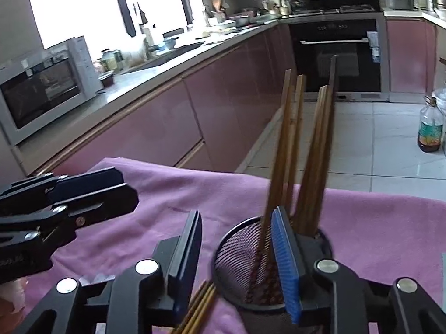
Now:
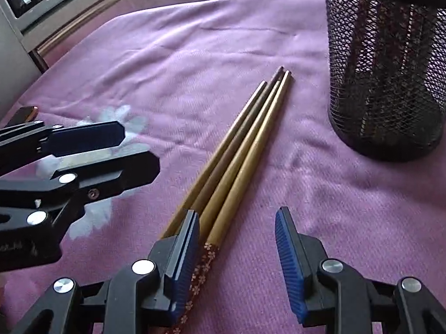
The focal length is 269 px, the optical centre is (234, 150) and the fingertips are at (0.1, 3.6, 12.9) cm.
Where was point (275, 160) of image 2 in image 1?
out of view
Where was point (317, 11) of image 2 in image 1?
[255, 199]
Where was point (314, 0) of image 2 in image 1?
[257, 186]
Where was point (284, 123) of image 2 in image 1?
[212, 315]
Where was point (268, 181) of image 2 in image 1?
out of view
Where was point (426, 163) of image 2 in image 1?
out of view
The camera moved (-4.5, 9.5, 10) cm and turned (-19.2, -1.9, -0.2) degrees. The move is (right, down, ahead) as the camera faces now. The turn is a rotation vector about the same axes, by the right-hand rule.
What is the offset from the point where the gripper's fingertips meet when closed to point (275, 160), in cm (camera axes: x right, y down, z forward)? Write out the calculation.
In image 1: out of view, so can't triangulate
Estimated depth ≈ 14.9 cm
Right of the camera = (x - centre x) × depth / focal length = (275 - 234) × 14.9 / 269 = 2.3 cm
Down from the camera = (y - centre y) × depth / focal length = (160 - 150) × 14.9 / 269 = 0.6 cm
Offset = (right, down, depth) - fingertips = (2.3, 0.6, 14.9) - (0.1, 3.6, 12.9) = (2.2, -3.0, 2.0) cm
Between the fingers? no
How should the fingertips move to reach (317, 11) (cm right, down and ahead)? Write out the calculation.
In image 1: (255, 199)
Lens distortion: too large to triangulate
Estimated depth ≈ 24.5 cm
Right of the camera ≈ 8.6 cm
Down from the camera ≈ -14.7 cm
Offset = (right, down, depth) - fingertips = (8.6, -14.7, 24.5) - (0.1, 3.6, 12.9) = (8.5, -18.3, 11.6) cm
Between the fingers? no
